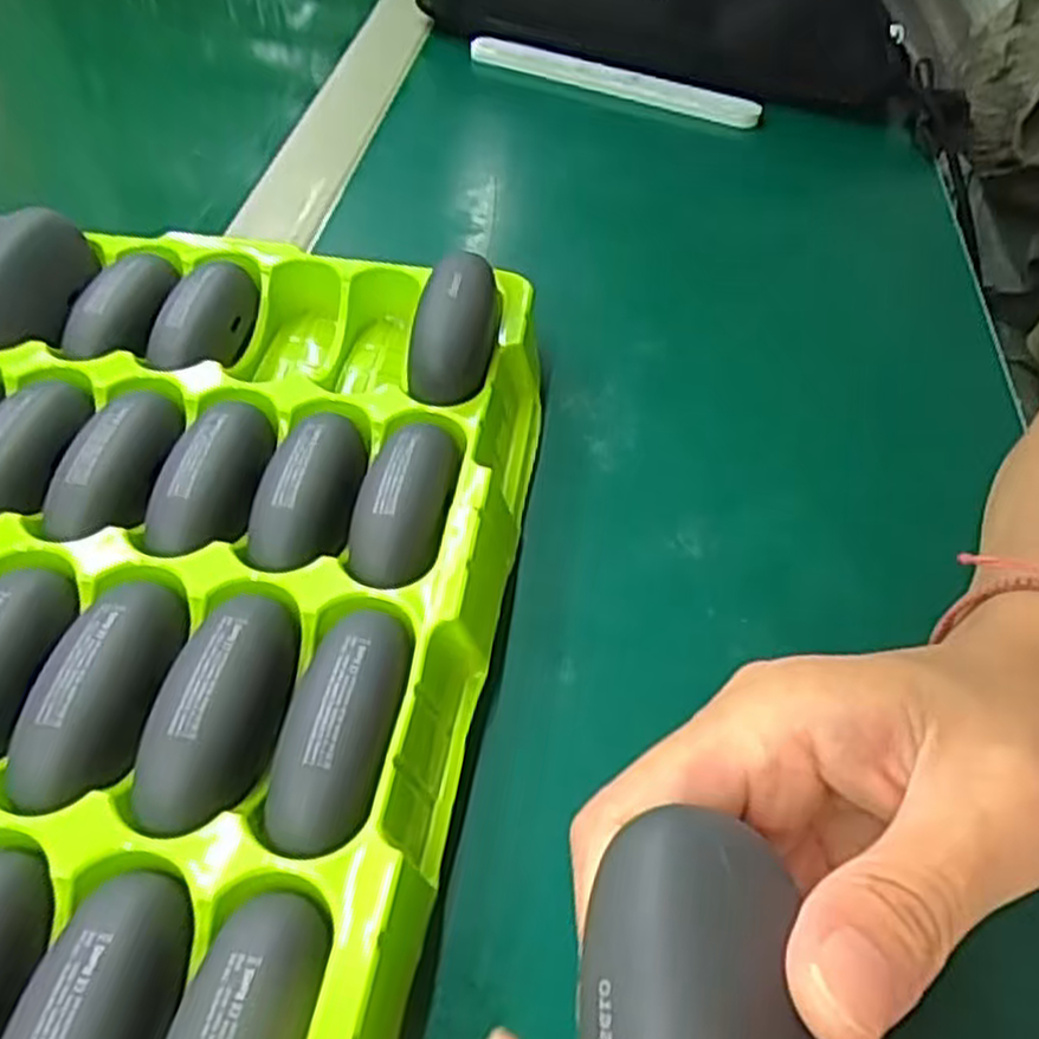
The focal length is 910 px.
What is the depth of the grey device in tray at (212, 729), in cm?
22.3
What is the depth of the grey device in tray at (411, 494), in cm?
27.4
